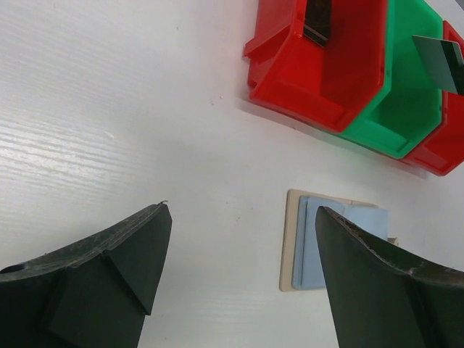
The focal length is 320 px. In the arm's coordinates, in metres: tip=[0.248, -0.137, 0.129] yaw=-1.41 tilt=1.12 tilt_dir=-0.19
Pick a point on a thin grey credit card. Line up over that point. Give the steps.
Thin grey credit card: pixel (441, 61)
Going straight down, the gripper lands at: (158, 213)
Offset right in the image: about 0.260 m
Offset up in the image: about 0.159 m
Image right, in the arm's axes = (cos(yaw), sin(yaw)) = (cos(-1.41), sin(-1.41)) = (0.160, -0.987)
Image up, in the arm's axes = (-sin(yaw), cos(yaw)) = (0.987, 0.160)
Move = offset right * image right + offset up * image up = 0.260 * (0.160, -0.987) + 0.159 * (0.987, 0.160) = (0.199, -0.231) m
Target = tip + move = (0.248, -0.137) + (0.199, -0.231) = (0.447, -0.368) m
Length of the move = sqrt(0.199^2 + (-0.231)^2) = 0.305 m
Lined up to begin with (within 0.02 m)? 0.305 >= 0.02, so no
